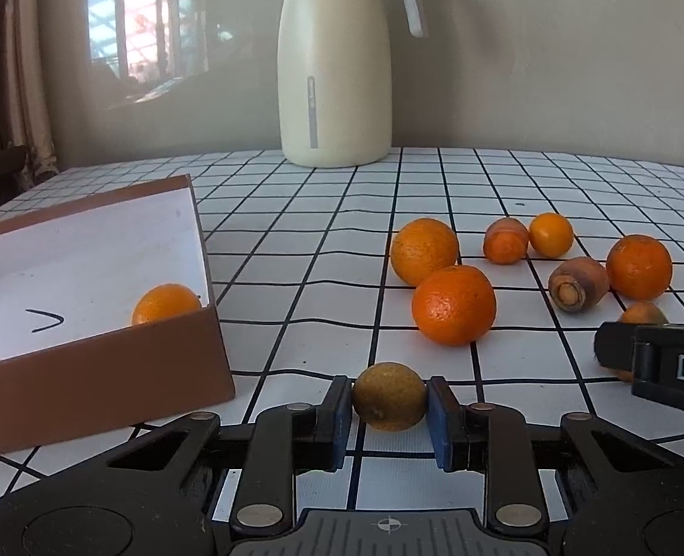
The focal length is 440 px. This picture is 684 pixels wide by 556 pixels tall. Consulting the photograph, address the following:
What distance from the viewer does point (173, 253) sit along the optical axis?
31.1 cm

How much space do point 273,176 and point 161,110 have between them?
11.98 inches

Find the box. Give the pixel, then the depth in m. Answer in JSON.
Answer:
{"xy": [95, 376], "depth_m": 0.151}

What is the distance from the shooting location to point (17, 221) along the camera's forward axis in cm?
29.1

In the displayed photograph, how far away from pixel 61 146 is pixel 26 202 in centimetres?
23.7

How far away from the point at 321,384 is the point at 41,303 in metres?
0.217

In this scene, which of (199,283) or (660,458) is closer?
(660,458)

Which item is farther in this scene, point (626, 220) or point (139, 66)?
point (139, 66)

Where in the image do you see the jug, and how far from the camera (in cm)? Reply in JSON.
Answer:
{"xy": [336, 58], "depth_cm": 43.2}

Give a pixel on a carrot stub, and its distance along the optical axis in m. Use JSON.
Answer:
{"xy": [578, 283], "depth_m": 0.204}

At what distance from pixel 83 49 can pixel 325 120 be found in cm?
51.1

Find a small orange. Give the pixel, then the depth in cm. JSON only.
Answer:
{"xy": [550, 234], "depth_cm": 26.4}

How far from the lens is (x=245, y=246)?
0.322m

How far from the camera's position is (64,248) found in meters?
0.313

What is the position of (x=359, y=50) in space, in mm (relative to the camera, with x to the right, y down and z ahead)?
(14, -246, 434)

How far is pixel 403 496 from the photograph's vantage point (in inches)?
5.32

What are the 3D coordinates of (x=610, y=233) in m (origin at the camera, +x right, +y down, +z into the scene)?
(0.215, -0.037, 0.307)

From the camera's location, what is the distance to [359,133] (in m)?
0.475

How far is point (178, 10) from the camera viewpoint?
0.552 metres

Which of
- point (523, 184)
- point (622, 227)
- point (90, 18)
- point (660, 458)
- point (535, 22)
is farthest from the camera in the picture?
point (90, 18)

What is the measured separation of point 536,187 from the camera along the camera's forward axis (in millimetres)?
410

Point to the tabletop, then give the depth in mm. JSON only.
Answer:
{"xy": [303, 253], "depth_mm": 304}
